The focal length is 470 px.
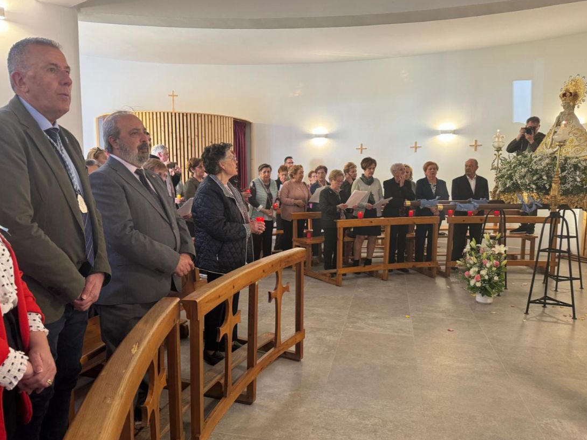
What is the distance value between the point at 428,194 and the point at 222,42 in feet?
15.1

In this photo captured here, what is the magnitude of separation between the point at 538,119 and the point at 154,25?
5.82 meters

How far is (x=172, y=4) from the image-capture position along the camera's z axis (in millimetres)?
5692

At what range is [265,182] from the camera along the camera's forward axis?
614 centimetres

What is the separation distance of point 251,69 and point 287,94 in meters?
0.98

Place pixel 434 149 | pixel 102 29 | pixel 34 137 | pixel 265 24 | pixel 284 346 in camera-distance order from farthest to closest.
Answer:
1. pixel 434 149
2. pixel 102 29
3. pixel 265 24
4. pixel 284 346
5. pixel 34 137

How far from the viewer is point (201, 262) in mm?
3017

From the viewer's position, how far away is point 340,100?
1020 centimetres

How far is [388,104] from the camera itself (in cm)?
989

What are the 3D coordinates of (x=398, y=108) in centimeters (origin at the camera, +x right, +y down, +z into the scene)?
(220, -234, 982)

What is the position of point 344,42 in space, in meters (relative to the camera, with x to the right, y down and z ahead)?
(0.91, -3.17, 8.36)

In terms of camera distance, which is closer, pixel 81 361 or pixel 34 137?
pixel 34 137

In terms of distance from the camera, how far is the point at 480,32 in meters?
7.74

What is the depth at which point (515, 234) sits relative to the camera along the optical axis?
6.37 metres

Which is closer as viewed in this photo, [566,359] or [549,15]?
[566,359]

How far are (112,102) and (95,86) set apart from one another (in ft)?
1.56

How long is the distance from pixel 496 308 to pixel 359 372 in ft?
6.88

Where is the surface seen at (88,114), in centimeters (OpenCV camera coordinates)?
(-450, -233, 1021)

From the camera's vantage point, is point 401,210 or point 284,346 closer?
point 284,346

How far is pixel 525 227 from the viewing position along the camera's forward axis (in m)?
6.83

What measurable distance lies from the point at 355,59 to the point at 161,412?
894 cm

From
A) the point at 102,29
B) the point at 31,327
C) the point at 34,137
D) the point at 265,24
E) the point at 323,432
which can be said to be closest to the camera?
the point at 31,327

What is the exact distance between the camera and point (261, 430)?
2307 millimetres
